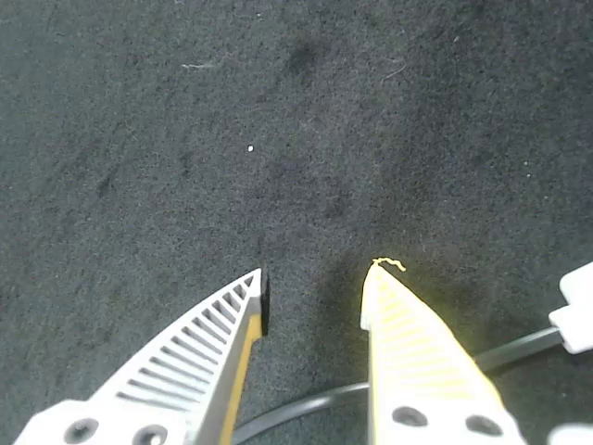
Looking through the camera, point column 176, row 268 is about 164 millimeters away.
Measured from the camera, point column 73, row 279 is 176 millimeters away.
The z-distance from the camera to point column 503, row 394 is 128 millimeters.
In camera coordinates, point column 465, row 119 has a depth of 146 millimeters.
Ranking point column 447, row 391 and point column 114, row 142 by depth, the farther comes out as point column 114, row 142.
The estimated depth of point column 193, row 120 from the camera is 175 millimeters.
